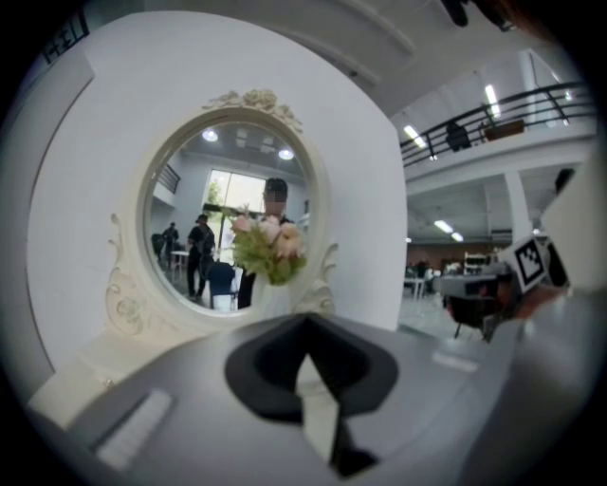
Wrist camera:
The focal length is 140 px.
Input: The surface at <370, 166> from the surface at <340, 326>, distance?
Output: around 0.69 metres
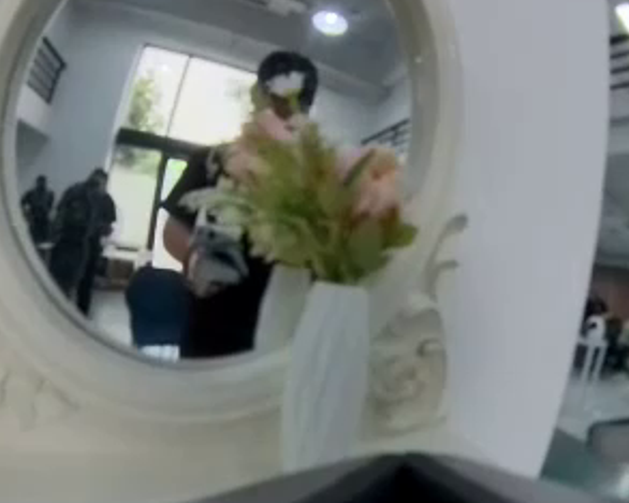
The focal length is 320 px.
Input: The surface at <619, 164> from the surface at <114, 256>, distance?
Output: around 3.43 metres
